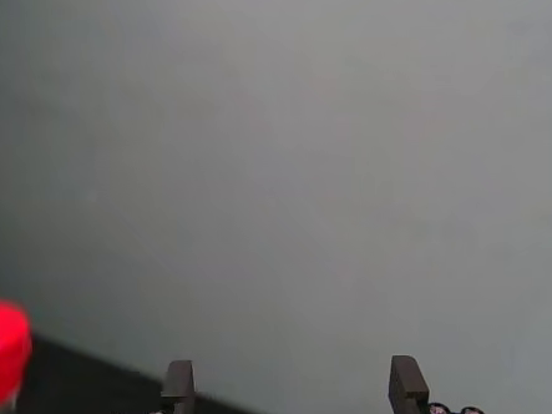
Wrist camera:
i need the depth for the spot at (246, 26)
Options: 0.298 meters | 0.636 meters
0.636 meters
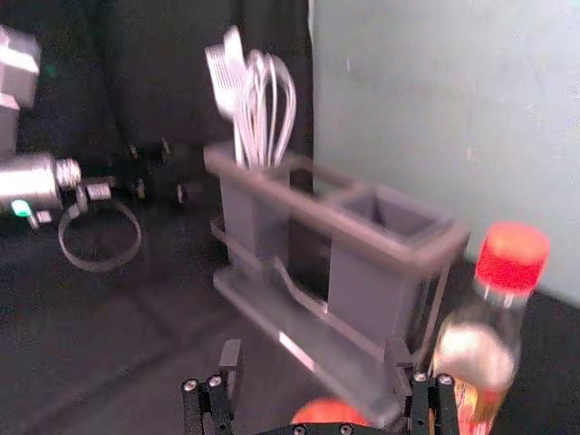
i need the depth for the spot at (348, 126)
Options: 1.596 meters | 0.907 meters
0.907 meters
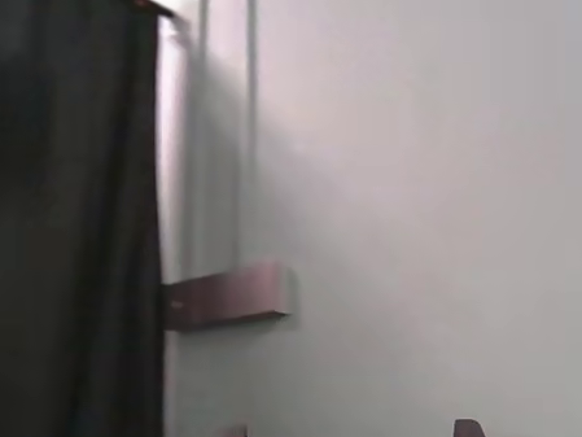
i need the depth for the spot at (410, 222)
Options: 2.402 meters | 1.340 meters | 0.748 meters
0.748 meters
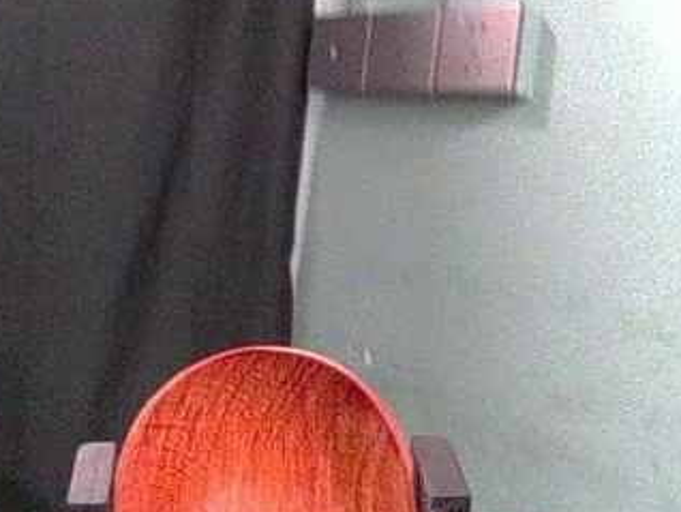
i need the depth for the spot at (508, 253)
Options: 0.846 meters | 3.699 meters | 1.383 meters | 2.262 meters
0.846 meters
